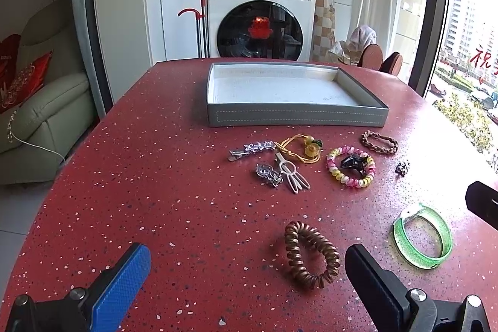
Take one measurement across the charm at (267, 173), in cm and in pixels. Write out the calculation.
True size ≈ 3.3 cm
Opposite edges: (256, 166), (281, 182)
Size in the image = √((281 - 256)² + (182 - 166)²) = 30 px
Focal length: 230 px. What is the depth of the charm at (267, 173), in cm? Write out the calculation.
Distance = focal length · true size / size in the image = 230 · 3.3 / 30 = 25.3 cm
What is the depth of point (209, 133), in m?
0.309
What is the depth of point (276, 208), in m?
0.218
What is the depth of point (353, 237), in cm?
19.3
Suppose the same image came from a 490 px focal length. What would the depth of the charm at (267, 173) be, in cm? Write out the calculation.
Distance = focal length · true size / size in the image = 490 · 3.3 / 30 = 53.9 cm
